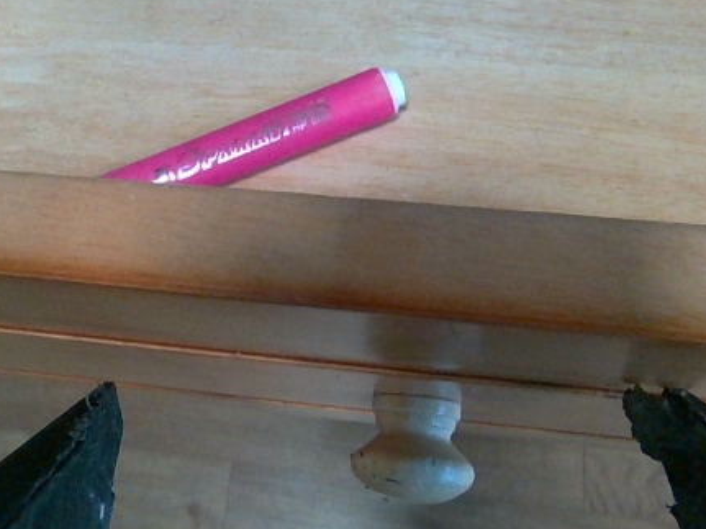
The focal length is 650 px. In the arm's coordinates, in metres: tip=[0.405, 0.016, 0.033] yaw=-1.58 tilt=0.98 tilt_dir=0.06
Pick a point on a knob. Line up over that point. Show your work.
Knob: pixel (411, 451)
Where the gripper would land: (373, 398)
Offset right in the image ≈ 0.006 m
Offset up in the image ≈ -0.004 m
Image right, in the arm's axes = (cos(yaw), sin(yaw)) = (cos(-1.58), sin(-1.58)) = (-0.009, -1.000)
Image up, in the arm's axes = (-sin(yaw), cos(yaw)) = (1.000, -0.009)
Move = offset right × image right + offset up × image up = 0.006 × (-0.009, -1.000) + (-0.004) × (1.000, -0.009) = (-0.004, -0.006) m
Goal = tip + move = (0.405, 0.016) + (-0.004, -0.006) = (0.401, 0.010) m
Distance to move = √((-0.004)² + (-0.006)²) = 0.007 m
Lined up before moving (within 0.02 m)? 0.007 < 0.02, so yes
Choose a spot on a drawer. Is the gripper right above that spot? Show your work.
Drawer: pixel (289, 253)
Where the gripper would land: (373, 398)
Offset right in the image ≈ -0.009 m
Offset up in the image ≈ 0.010 m
Image right, in the arm's axes = (cos(yaw), sin(yaw)) = (cos(-1.58), sin(-1.58)) = (-0.009, -1.000)
Image up, in the arm's axes = (-sin(yaw), cos(yaw)) = (1.000, -0.009)
Move = offset right × image right + offset up × image up = -0.009 × (-0.009, -1.000) + 0.010 × (1.000, -0.009) = (0.010, 0.009) m
Goal = tip + move = (0.405, 0.016) + (0.010, 0.009) = (0.415, 0.025) m
Distance to move = √(0.010² + 0.009²) = 0.013 m
Lined up (within 0.02 m)? 0.013 < 0.02, so yes
